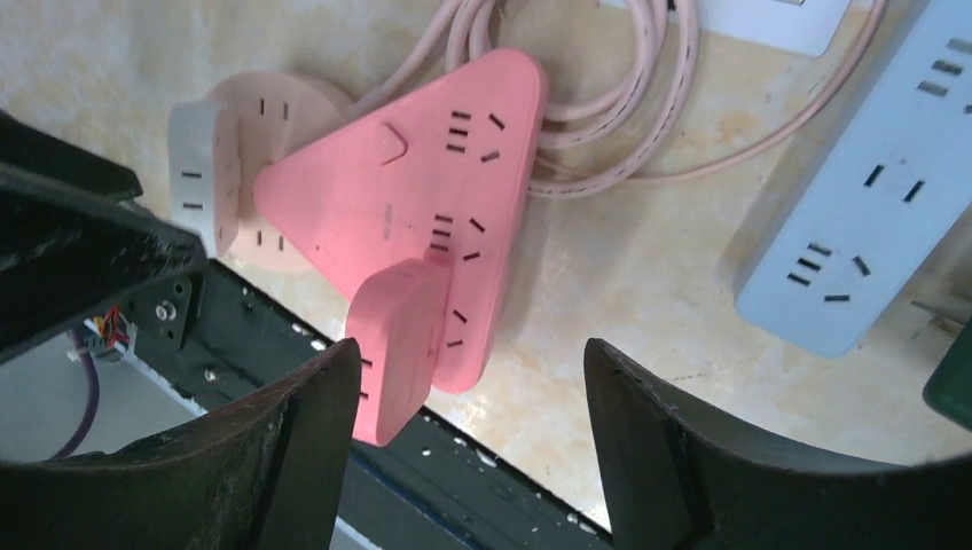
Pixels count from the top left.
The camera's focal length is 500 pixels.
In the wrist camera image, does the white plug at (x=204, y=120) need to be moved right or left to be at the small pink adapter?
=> Right
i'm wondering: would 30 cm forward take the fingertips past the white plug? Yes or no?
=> Yes
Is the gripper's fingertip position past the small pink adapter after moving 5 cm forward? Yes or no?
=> No
